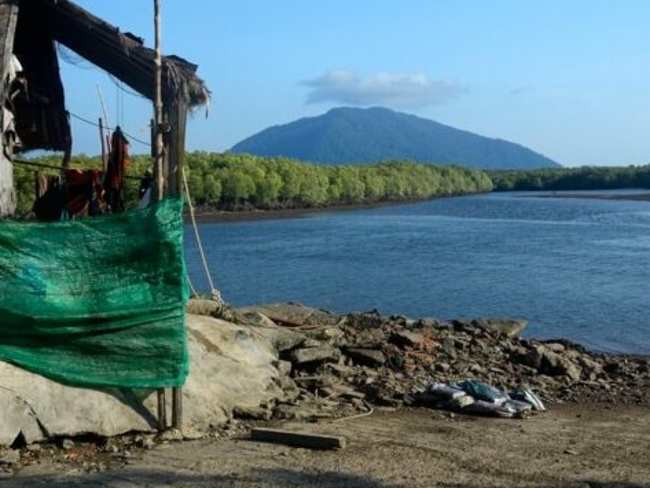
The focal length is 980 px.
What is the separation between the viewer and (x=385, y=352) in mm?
14864

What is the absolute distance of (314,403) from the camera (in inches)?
463

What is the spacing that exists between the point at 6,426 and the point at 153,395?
1513mm

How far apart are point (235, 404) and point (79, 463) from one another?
2.35 m

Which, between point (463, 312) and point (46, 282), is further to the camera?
point (463, 312)

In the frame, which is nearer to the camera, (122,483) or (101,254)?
(122,483)

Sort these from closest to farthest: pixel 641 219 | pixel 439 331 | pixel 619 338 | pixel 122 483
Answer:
pixel 122 483, pixel 439 331, pixel 619 338, pixel 641 219

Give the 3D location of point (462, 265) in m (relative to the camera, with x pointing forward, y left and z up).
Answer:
(41.38, -5.86, -0.94)

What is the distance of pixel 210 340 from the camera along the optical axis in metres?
11.8

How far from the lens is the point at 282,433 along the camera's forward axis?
9740 millimetres

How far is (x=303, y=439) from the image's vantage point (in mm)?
9659

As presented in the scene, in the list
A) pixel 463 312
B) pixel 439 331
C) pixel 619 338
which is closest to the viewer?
pixel 439 331

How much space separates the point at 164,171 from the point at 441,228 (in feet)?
193

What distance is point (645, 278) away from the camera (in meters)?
34.4

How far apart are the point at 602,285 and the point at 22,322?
26.4m

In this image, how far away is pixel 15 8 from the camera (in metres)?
10.2

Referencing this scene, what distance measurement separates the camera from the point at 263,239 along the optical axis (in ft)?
194

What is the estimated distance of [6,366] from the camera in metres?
9.45

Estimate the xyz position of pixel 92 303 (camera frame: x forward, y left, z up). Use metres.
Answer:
(9.87, 2.25, -0.57)

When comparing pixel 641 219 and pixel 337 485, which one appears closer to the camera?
pixel 337 485

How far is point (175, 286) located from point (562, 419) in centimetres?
537

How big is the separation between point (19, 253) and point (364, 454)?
3.81 m

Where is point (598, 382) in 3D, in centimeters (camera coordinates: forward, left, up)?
(1564, -444, -226)
